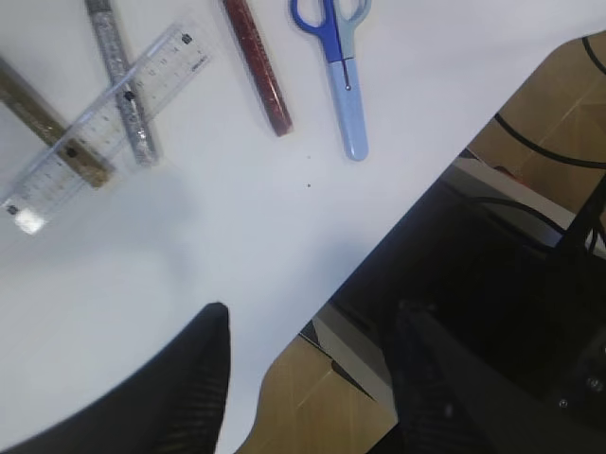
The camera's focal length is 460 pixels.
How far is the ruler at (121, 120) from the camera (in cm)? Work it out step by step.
Actual span: about 16.8 cm
Edges: (16, 223), (205, 39)
Span in the image = sqrt((205 - 16)^2 + (223 - 39)^2) = 264 px
Distance from the camera = focal length * actual span / span in the image = 460 * 16.8 / 264 = 29.3 cm
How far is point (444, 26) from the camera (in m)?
0.319
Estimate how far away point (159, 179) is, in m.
0.307
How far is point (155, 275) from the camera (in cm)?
31.6
